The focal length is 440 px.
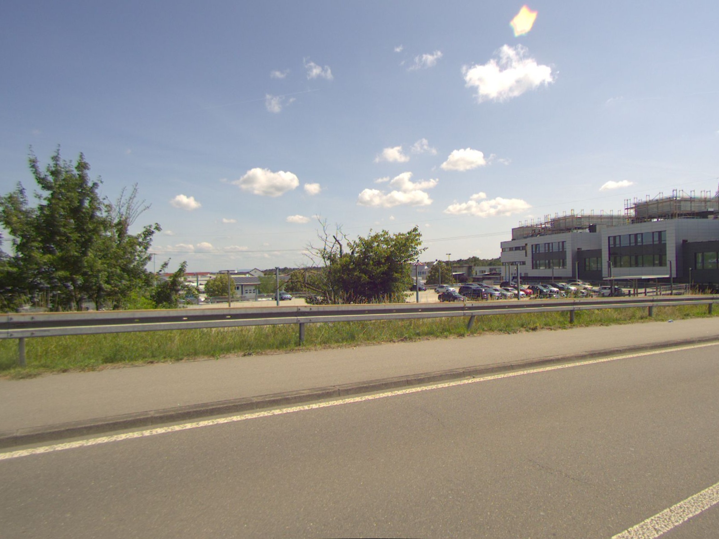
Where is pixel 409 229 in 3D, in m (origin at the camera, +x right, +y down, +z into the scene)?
(1.33, -1.02, 11.68)

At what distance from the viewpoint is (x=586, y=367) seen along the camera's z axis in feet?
22.2

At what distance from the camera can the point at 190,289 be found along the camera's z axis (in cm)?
1057

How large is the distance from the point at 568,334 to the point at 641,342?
4.53 ft

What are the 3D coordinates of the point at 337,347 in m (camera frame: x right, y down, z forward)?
(-0.38, 1.34, 7.91)

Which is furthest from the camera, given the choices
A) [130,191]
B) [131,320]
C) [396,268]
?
[396,268]

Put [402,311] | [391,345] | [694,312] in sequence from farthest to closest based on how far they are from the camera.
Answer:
[694,312] → [402,311] → [391,345]

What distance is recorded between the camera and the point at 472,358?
273 inches

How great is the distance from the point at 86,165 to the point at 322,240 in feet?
18.0

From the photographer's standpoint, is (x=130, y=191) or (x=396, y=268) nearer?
(x=130, y=191)

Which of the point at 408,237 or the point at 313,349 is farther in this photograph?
the point at 408,237

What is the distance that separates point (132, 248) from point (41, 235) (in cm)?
180

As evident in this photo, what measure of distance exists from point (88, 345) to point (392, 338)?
5.14 m

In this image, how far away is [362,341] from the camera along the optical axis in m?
8.41

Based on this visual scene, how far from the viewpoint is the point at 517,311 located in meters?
11.7

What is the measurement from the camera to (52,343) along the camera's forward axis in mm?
6742

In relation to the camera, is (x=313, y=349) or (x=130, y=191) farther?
(x=130, y=191)

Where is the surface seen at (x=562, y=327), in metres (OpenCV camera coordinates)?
(5.08, 1.40, 10.88)

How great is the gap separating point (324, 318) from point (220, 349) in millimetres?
1925

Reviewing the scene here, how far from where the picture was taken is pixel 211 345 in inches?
296

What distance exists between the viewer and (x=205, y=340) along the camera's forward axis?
25.4ft

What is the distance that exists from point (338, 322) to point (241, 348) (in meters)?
2.33

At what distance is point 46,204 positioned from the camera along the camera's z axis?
28.1 ft
